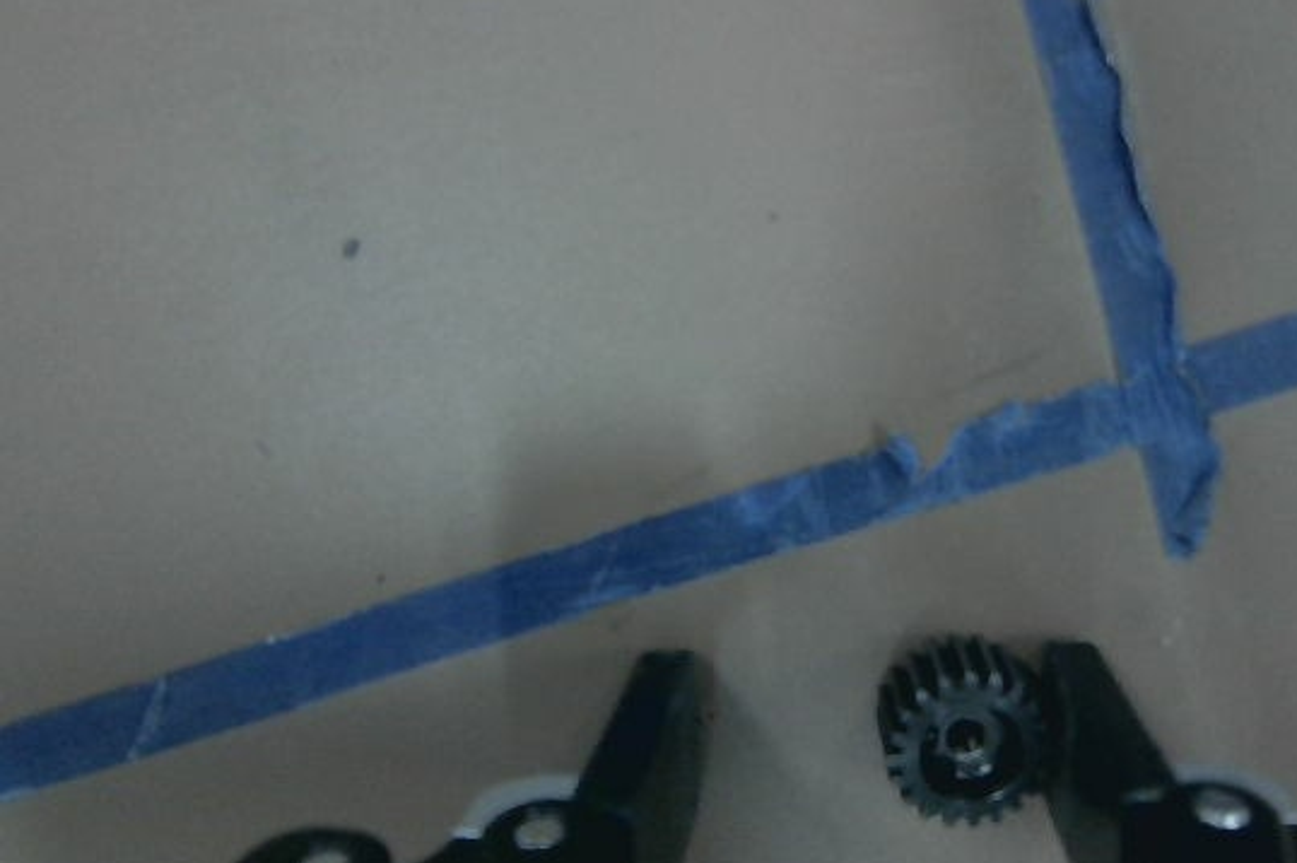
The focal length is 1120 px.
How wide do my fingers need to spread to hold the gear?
21mm

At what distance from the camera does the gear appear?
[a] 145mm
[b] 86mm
[a] 145mm

